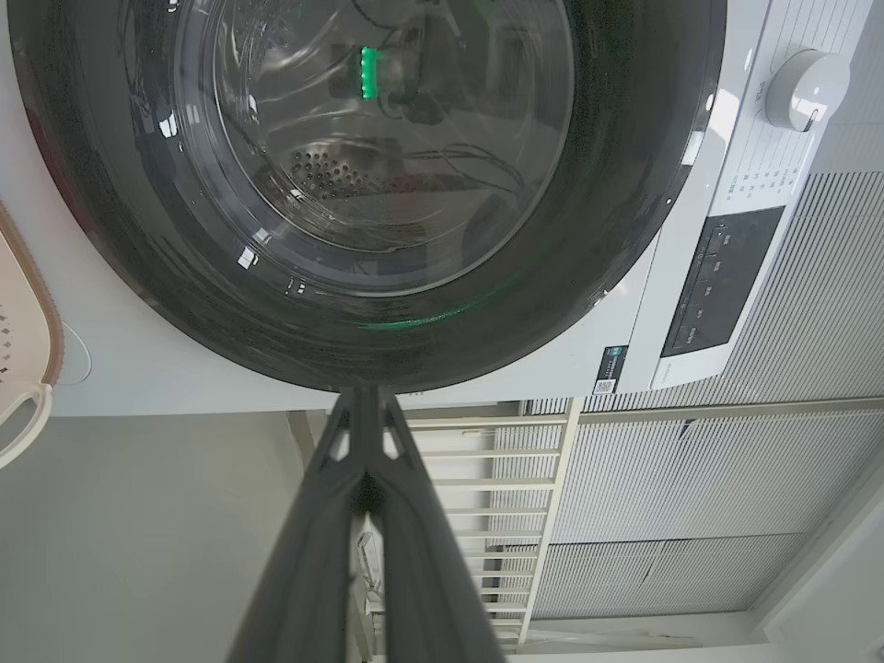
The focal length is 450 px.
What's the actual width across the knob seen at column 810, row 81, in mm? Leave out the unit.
56
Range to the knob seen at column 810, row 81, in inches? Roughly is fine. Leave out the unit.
13
